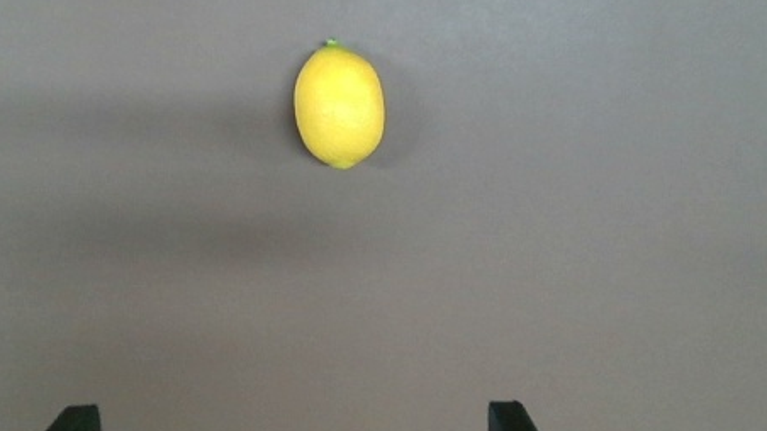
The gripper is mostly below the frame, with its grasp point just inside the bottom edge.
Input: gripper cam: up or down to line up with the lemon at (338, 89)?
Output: up
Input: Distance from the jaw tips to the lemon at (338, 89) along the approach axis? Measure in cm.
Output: 30.2
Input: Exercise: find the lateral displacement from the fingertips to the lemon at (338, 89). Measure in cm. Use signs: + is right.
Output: 1.2
